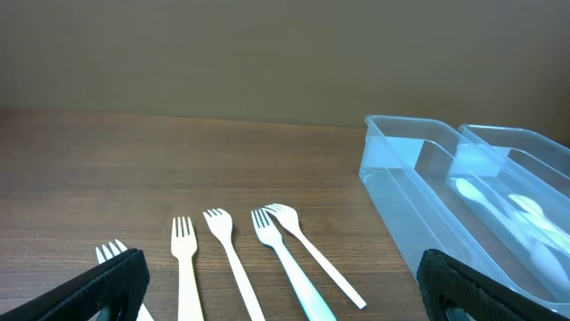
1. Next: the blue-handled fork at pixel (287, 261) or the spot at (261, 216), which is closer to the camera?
the blue-handled fork at pixel (287, 261)
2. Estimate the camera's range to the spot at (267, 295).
approx. 27.2 cm
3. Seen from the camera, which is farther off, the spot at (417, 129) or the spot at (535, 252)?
the spot at (417, 129)
